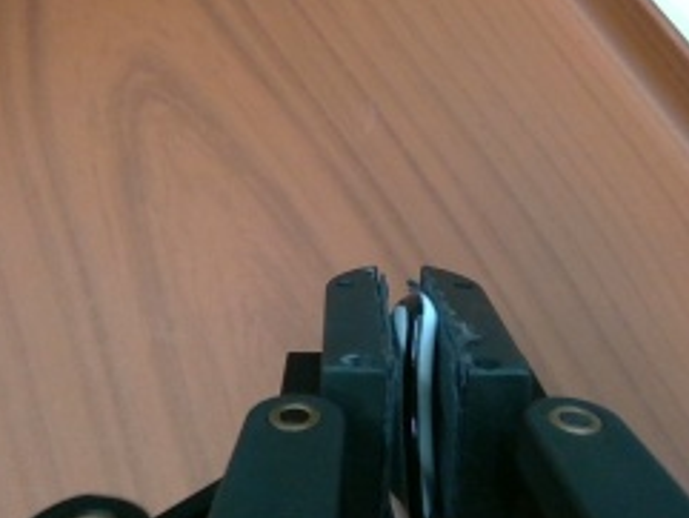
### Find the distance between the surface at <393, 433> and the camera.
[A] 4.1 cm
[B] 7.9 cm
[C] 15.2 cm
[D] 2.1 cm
B

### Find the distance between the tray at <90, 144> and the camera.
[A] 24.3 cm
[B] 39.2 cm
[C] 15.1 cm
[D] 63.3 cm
C

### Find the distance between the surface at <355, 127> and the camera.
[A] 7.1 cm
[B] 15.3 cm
B

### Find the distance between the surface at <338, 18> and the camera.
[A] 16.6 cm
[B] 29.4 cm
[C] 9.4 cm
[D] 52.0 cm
A

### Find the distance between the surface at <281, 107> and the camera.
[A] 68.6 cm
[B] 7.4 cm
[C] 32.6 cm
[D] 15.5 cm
D

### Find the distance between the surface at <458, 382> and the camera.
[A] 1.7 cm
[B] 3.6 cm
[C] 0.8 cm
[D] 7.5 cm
D

